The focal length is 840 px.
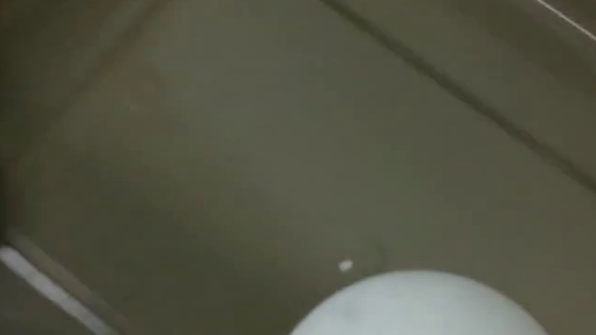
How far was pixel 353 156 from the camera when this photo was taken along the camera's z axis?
23.3cm

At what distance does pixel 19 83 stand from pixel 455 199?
12.4cm

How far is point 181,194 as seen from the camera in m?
0.23

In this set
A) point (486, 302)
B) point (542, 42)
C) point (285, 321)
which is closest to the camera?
point (486, 302)

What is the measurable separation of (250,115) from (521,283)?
0.09 metres

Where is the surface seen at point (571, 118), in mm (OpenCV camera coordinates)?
(76, -14, 231)

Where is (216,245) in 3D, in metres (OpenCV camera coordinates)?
(-0.022, 0.021, 0.228)

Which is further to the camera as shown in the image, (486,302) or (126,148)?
(126,148)

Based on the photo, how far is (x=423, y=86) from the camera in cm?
23.8

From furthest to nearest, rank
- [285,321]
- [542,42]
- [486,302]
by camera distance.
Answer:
1. [542,42]
2. [285,321]
3. [486,302]

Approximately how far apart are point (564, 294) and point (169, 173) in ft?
0.36

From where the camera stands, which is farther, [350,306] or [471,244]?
[471,244]

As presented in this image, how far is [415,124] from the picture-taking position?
234 millimetres

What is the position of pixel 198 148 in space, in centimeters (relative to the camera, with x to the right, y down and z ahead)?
(-2.7, -0.5, 23.7)

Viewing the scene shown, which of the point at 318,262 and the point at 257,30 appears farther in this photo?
the point at 257,30

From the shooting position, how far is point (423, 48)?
0.24 metres

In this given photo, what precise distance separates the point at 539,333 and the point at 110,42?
0.17 m

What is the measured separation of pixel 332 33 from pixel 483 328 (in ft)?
0.52

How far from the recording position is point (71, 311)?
8.87 inches

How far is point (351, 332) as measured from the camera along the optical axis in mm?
99

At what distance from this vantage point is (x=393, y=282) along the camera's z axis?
0.10 meters

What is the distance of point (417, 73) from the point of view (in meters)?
0.24

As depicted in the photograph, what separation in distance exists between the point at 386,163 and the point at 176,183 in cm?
5.7
